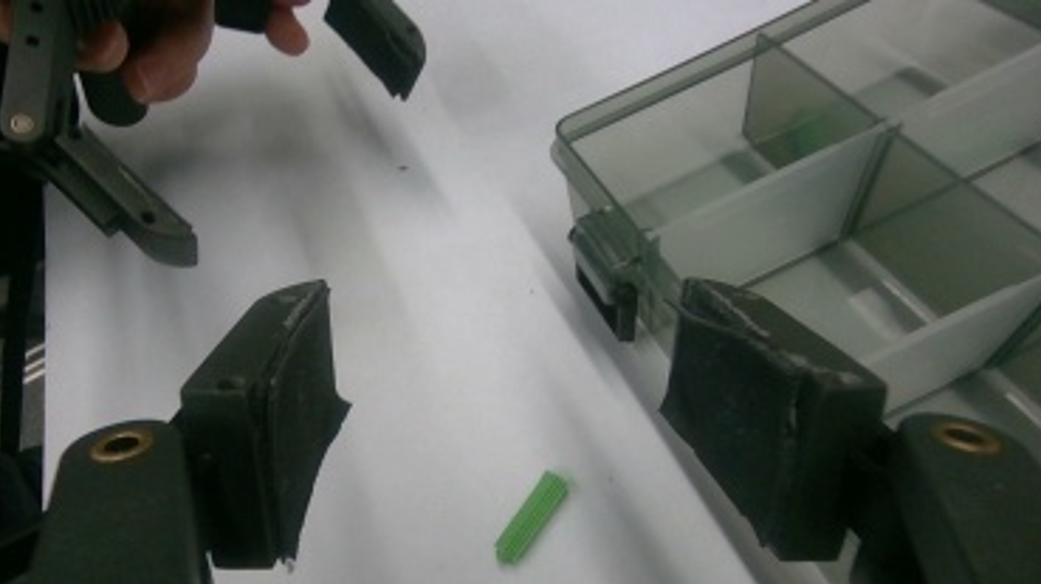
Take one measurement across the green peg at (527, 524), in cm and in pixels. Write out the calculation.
Actual size: about 2.6 cm
Edges: (502, 562), (563, 474)
Size in the image = sqrt((563 - 502)^2 + (562 - 474)^2) = 107 px
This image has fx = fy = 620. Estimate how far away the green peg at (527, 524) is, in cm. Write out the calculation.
Depth = focal length * actual size / size in the image = 620 * 2.6 / 107 = 15.1 cm
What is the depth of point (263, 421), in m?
0.072
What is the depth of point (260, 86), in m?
0.301
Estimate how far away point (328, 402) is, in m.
0.101
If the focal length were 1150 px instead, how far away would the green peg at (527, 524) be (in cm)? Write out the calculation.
Depth = focal length * actual size / size in the image = 1150 * 2.6 / 107 = 27.9 cm
